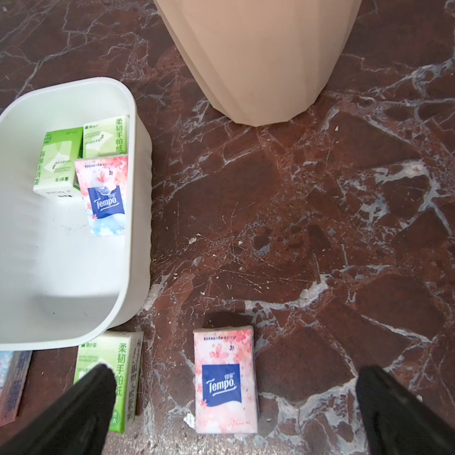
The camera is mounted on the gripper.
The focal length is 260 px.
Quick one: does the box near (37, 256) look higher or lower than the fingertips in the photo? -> higher
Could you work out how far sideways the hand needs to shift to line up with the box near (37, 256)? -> 23.1 cm left
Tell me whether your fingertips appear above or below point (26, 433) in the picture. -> above
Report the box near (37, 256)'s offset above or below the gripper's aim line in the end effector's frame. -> 7.1 cm down
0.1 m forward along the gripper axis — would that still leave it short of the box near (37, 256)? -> yes
